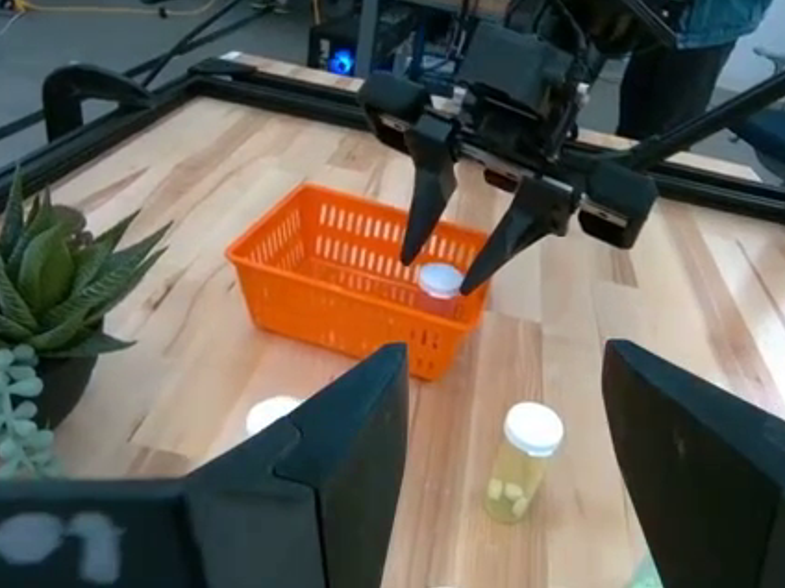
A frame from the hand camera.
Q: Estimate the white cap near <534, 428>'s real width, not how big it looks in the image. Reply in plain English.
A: Edge to edge, the white cap near <534, 428> spans 2.6cm.
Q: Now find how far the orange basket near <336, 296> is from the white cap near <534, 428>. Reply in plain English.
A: The Euclidean distance from the white cap near <534, 428> to the orange basket near <336, 296> measures 13.7cm.
